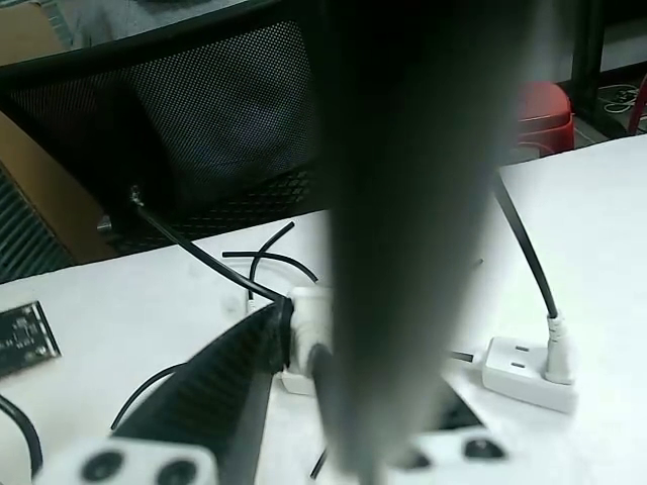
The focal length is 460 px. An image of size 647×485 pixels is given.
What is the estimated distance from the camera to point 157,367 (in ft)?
1.13

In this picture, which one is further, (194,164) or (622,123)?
(622,123)

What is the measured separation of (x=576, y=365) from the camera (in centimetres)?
24.6

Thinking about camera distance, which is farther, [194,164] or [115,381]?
[194,164]

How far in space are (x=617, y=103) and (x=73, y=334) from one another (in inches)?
73.64

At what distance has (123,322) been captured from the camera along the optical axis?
39.5cm

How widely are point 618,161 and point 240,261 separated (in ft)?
1.15

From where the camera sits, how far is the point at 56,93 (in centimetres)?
60.7

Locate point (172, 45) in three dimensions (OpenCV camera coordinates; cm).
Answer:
(-18.5, -24.2, 58.6)

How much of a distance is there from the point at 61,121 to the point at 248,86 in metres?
0.26

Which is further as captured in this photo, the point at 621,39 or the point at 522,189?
the point at 621,39

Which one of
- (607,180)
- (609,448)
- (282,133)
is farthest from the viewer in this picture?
(282,133)

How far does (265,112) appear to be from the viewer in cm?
67.1

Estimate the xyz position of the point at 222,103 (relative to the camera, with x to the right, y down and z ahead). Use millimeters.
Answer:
(-134, -188, 651)

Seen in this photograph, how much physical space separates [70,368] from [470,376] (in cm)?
30.5

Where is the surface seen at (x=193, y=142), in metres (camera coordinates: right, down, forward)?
(-0.185, -0.139, 0.686)

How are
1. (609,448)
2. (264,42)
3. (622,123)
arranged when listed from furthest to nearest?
1. (622,123)
2. (264,42)
3. (609,448)

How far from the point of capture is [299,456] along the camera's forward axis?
26.1 centimetres

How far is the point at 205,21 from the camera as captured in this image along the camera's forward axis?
0.57 metres

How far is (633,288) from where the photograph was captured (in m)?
0.30

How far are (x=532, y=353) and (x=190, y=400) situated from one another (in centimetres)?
23.1

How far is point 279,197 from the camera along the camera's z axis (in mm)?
742

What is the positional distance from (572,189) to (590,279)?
0.361ft
